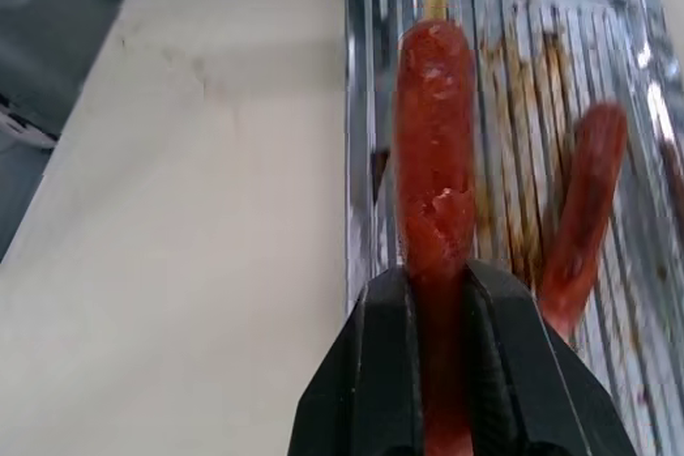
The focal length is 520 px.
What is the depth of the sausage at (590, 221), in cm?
18.5
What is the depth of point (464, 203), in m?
0.092
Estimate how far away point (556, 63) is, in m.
0.219
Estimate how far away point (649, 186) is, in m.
0.209
